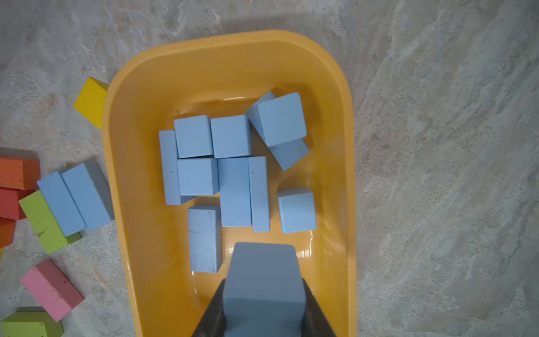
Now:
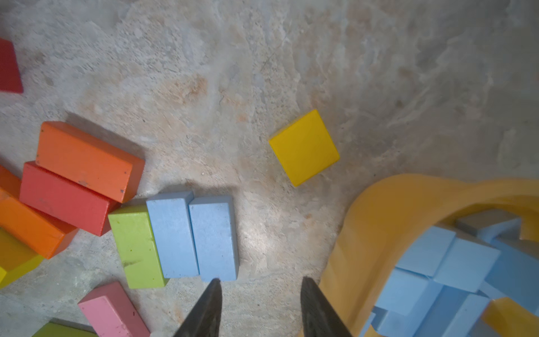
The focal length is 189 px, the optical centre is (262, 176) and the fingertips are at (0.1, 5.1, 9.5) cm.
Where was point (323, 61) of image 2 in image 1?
[113, 52]
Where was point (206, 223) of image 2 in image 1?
[76, 183]
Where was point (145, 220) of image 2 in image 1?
[40, 195]
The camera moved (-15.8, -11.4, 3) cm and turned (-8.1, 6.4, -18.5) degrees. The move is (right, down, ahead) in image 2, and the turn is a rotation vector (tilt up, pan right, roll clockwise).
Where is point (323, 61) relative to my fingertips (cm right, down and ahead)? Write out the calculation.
In image 1: (113, 52)
Lens distortion: small
Corrected for the turn = (113, 52) rotated by (8.1, -6.4, 18.5) degrees = (116, -63)
Parallax in x = 116 − 323 = -207 px
Pixels from centre = 116 − 262 = -146 px
Depth = (focal length × move right − pixels from centre × move ahead) ÷ parallax = (189 × (-15.8) − (-146) × 3) ÷ (-207) = (-2986.2 − (-438)) ÷ (-207) = -2548.2 ÷ (-207) = 12.3 cm
Right of the camera ≈ 4.0 cm
Down from the camera ≈ -7.0 cm
From the fingertips = (right, down, depth) − fingertips = (4.0, -7.0, 12.3) − (0.1, 5.1, 9.5) = (3.9, -12.1, 2.8) cm
Between the fingers? no
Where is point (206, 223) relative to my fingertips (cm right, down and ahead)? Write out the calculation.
In image 1: (76, 183)
Lens distortion: small
Corrected for the turn = (76, 183) rotated by (8.1, -6.4, 18.5) degrees = (36, 83)
Parallax in x = 36 − 206 = -170 px
Pixels from centre = 36 − 262 = -226 px
Depth = (focal length × move right − pixels from centre × move ahead) ÷ parallax = (189 × (-15.8) − (-226) × 3) ÷ (-170) = (-2986.2 − (-678)) ÷ (-170) = -2308.2 ÷ (-170) = 13.6 cm
Right of the camera ≈ -4.0 cm
Down from the camera ≈ 3.1 cm
From the fingertips = (right, down, depth) − fingertips = (-4.0, 3.1, 13.6) − (0.1, 5.1, 9.5) = (-4.1, -2.0, 4.1) cm
Between the fingers? no
